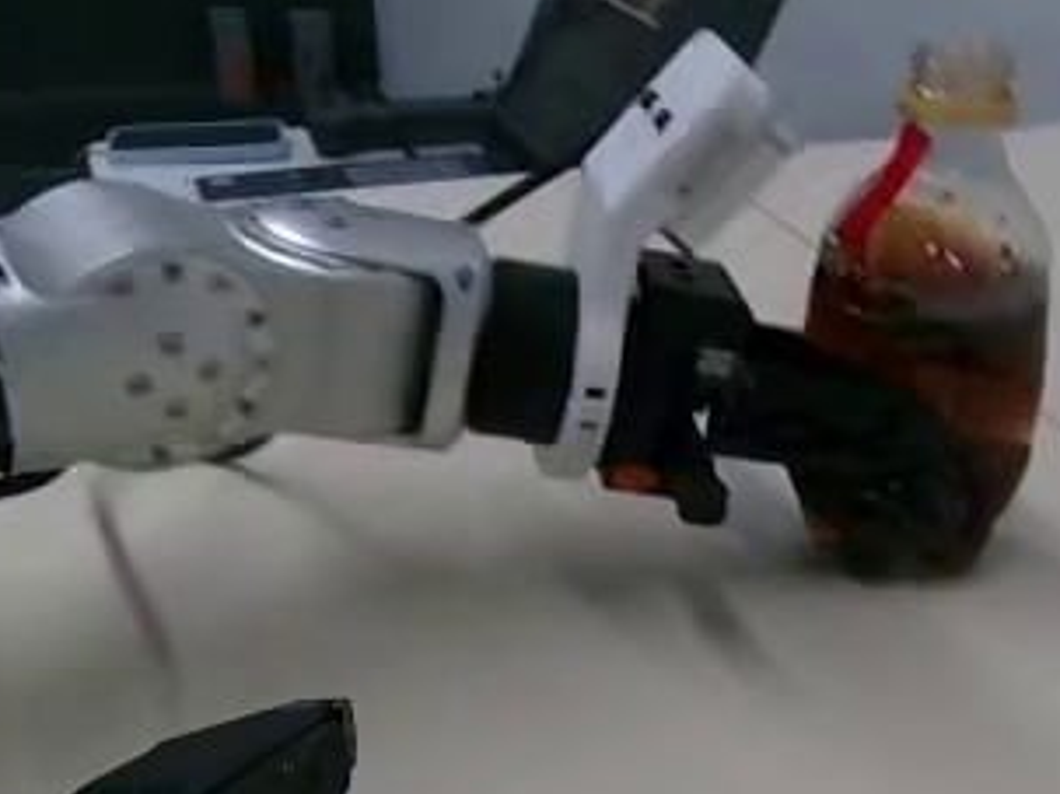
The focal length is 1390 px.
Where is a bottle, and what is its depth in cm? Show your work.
Pixel: (928, 288)
Edges: (910, 575), (947, 45)
Apparent size = sqrt((947 - 910)**2 + (575 - 45)**2) = 531 px
True size ~ 15.2 cm
Depth = focal length * true size / apparent size = 1390 * 15.2 / 531 = 39.8 cm
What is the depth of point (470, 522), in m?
0.430
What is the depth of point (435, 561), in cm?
41.3
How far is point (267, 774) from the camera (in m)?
0.085
